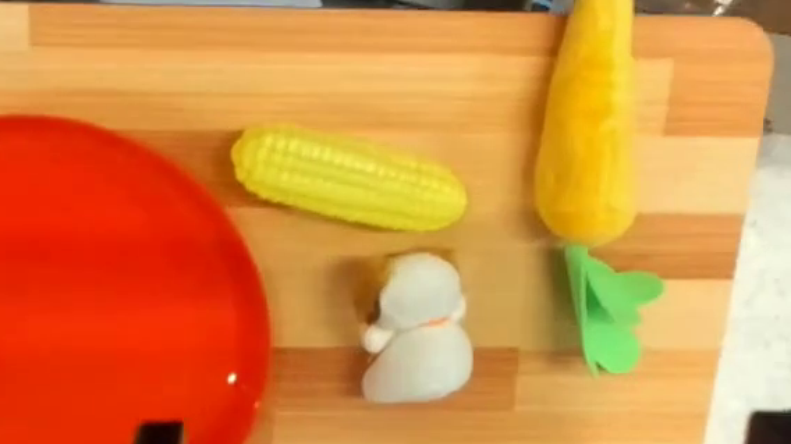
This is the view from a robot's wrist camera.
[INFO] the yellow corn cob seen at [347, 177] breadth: 3.1 centimetres
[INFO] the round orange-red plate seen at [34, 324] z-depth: 42.0 centimetres
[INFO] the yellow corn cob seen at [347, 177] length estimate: 9.2 centimetres
